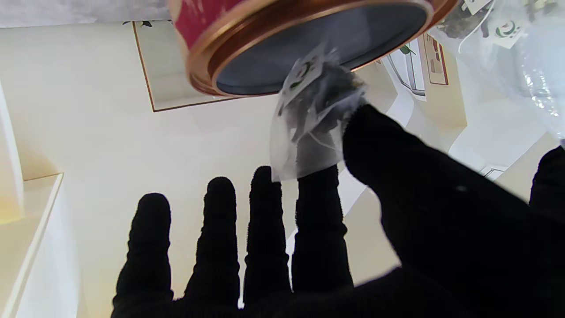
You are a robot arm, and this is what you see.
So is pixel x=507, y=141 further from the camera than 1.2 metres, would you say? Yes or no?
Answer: No.
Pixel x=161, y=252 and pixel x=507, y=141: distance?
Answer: About 0.86 metres.
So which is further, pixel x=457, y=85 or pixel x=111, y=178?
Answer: Pixel x=457, y=85.
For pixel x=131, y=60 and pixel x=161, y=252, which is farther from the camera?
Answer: Pixel x=131, y=60.
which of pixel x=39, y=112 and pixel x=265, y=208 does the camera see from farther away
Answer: Pixel x=39, y=112.
